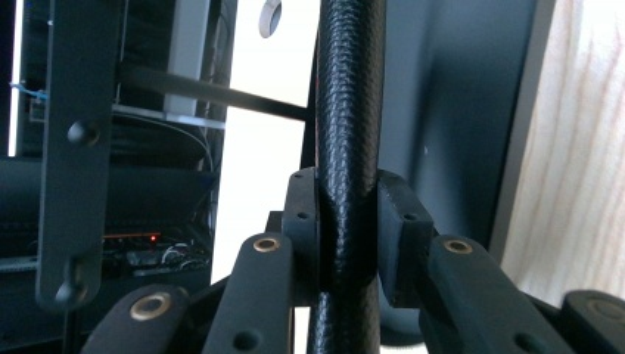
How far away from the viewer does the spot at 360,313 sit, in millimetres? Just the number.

88

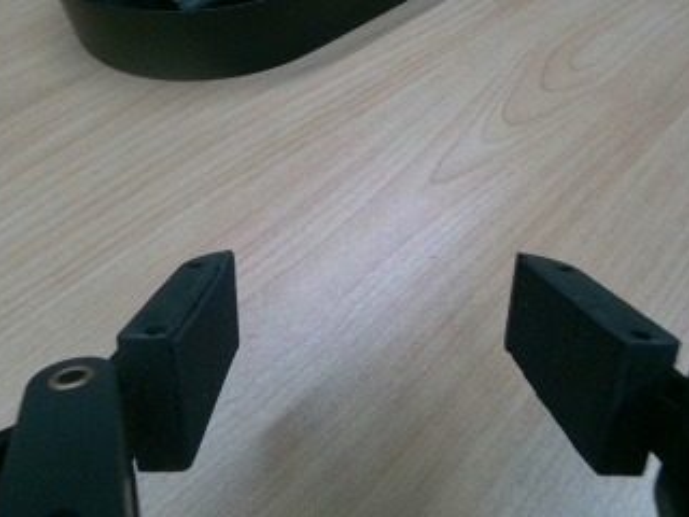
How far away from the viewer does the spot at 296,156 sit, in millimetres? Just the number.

177

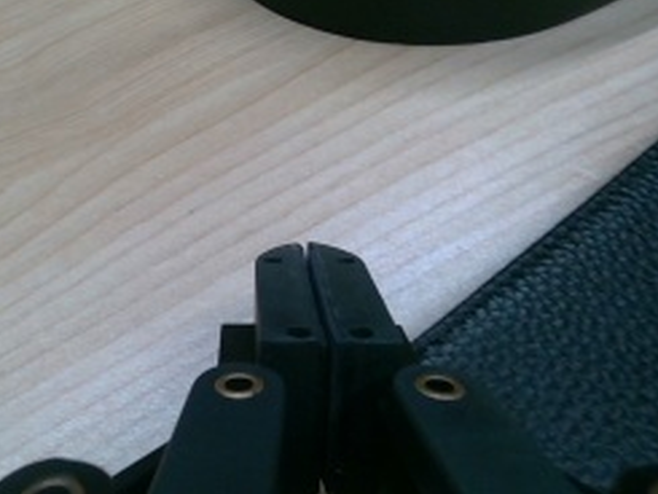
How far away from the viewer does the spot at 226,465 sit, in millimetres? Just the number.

57

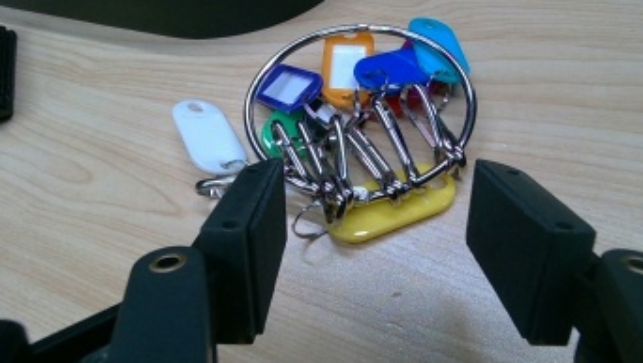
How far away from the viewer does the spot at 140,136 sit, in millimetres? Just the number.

187

